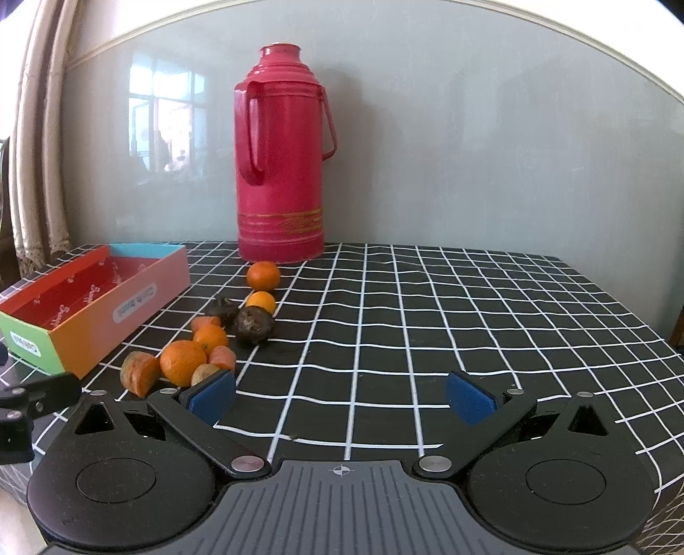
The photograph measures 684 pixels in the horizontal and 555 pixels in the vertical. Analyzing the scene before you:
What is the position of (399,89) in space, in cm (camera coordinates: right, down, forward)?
(11.1, -38.1, 49.7)

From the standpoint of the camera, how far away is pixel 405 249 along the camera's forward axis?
22.30 inches

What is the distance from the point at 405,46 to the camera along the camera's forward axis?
0.460 meters

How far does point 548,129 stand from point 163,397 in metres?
0.726

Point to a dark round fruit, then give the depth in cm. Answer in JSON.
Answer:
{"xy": [253, 325], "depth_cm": 28.3}

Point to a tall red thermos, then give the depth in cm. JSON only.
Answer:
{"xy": [282, 153], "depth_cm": 42.9}

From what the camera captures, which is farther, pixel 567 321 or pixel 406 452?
pixel 567 321

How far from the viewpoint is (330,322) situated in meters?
0.332

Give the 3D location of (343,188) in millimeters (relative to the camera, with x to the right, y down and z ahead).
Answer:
(7, -200, 580)

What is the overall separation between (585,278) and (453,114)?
0.396m

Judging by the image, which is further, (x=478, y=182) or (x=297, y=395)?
(x=478, y=182)

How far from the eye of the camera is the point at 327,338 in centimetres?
30.4

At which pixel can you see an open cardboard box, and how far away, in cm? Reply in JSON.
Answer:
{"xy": [86, 316], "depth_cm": 22.3}

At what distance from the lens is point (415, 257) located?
528mm

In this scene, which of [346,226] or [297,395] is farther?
[346,226]

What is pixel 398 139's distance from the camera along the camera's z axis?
536 millimetres

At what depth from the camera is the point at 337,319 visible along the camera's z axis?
1.109 ft

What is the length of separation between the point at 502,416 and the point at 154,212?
762 millimetres

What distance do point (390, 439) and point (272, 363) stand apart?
122 mm

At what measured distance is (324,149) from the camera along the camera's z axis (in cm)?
52.6
